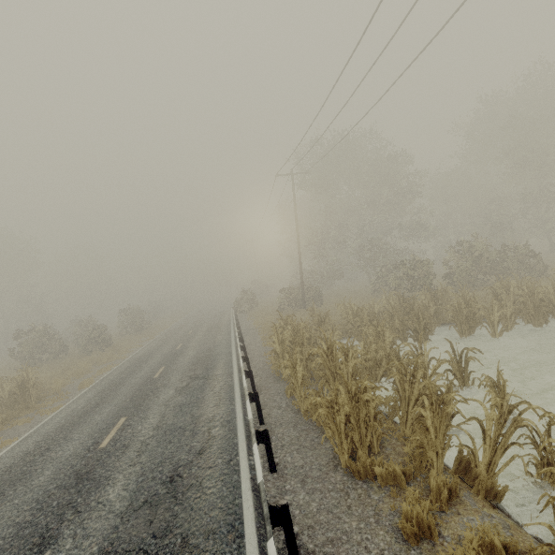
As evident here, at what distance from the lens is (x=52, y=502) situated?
582 cm

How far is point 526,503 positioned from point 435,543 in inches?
96.1

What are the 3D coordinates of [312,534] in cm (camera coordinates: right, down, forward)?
(50, 375, 439)

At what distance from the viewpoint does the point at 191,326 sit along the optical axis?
30159 mm

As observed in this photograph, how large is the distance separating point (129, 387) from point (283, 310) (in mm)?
16106

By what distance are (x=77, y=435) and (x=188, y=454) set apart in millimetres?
4551

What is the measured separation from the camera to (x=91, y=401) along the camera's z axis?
39.6 feet

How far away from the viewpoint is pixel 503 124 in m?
27.3

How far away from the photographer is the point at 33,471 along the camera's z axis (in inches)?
284

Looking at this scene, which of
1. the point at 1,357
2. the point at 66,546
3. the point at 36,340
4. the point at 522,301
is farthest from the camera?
the point at 1,357

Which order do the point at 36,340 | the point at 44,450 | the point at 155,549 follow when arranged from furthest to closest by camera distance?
the point at 36,340
the point at 44,450
the point at 155,549

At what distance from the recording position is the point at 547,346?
10.6m

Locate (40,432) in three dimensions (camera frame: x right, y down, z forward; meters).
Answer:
(-7.91, 5.19, 9.79)

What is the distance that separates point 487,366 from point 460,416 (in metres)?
3.27

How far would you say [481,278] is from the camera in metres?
22.9

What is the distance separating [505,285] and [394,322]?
4.72 metres

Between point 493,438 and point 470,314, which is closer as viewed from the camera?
point 493,438

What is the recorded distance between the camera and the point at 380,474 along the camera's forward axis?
5064mm

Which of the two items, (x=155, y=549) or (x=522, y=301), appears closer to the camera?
(x=155, y=549)

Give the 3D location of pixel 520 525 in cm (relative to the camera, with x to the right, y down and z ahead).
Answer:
(333, 341, 422)

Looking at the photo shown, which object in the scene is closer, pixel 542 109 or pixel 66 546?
pixel 66 546

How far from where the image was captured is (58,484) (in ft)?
21.0

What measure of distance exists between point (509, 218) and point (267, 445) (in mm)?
31605
